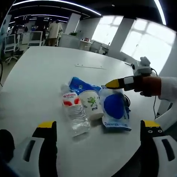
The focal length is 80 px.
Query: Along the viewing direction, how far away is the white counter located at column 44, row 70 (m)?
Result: 0.374
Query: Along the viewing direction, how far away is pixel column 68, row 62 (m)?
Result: 0.543
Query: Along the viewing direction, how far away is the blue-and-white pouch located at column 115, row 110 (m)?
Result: 0.267
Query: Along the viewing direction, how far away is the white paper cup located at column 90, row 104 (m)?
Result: 0.217
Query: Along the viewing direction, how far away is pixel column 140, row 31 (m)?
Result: 1.756
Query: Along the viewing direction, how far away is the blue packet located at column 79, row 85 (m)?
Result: 0.331
